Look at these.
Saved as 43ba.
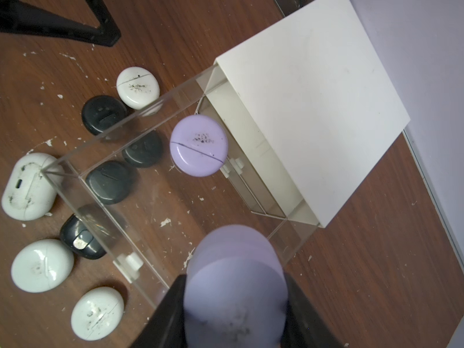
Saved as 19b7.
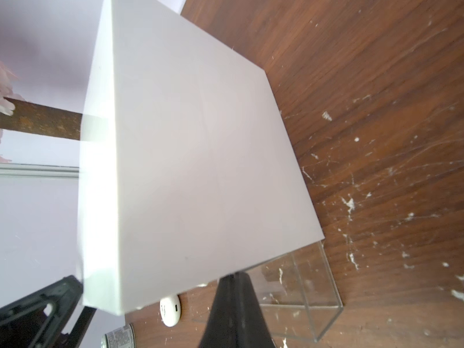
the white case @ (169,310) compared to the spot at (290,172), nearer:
spot at (290,172)
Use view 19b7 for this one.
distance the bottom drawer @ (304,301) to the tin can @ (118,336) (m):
0.53
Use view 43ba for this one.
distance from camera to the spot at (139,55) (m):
0.28
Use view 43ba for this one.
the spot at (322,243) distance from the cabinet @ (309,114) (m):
0.26
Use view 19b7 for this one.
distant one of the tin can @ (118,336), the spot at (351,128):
tin can @ (118,336)
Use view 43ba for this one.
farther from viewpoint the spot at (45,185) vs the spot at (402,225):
spot at (402,225)
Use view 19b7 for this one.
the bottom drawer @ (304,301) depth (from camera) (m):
0.17
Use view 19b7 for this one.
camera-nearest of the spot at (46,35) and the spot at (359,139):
spot at (359,139)
